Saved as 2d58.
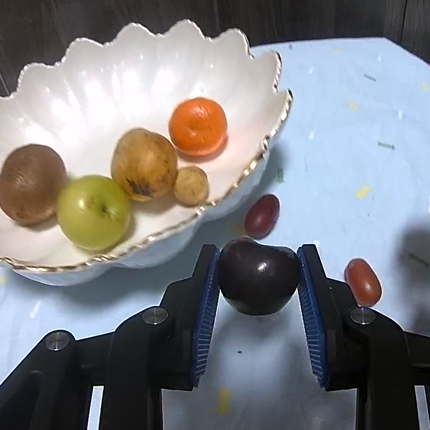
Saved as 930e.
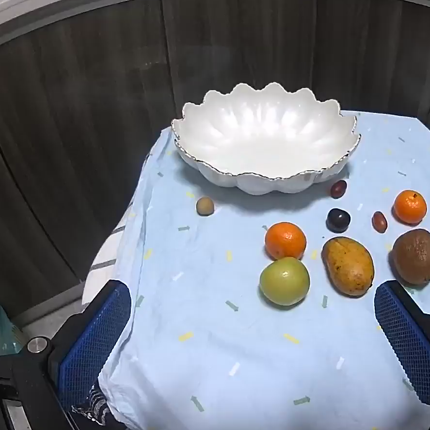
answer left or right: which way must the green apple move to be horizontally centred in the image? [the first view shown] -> right
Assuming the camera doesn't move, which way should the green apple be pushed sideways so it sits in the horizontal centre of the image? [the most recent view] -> left
